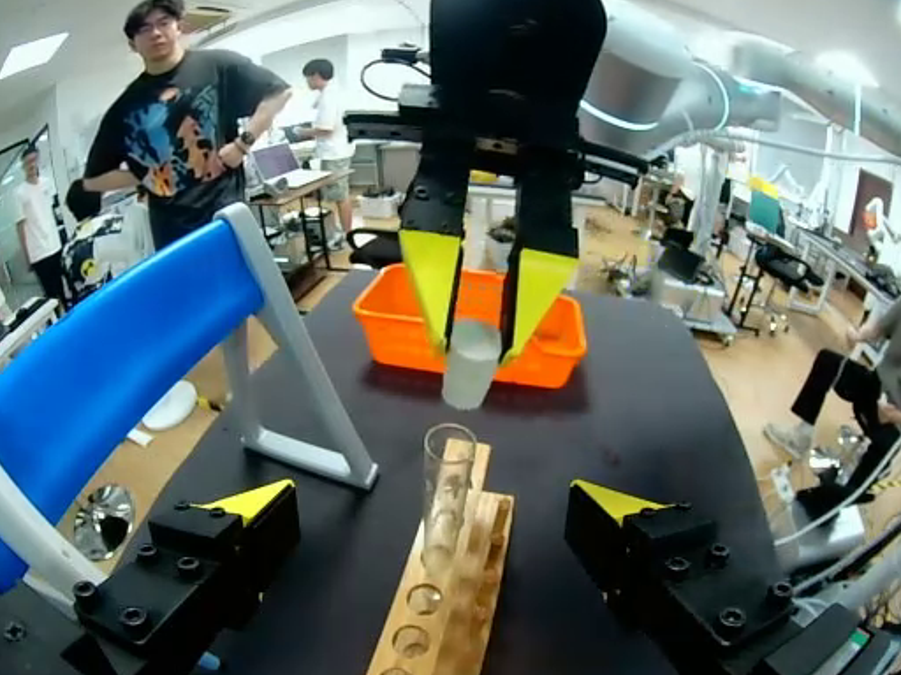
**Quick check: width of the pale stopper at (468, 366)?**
1.7 cm

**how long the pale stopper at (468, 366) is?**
3.1 cm

